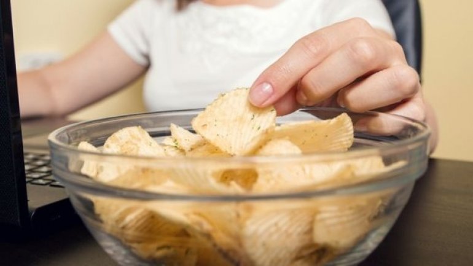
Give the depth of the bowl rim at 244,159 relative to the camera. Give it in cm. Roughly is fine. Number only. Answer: 44
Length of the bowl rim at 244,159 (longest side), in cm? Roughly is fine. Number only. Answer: 20
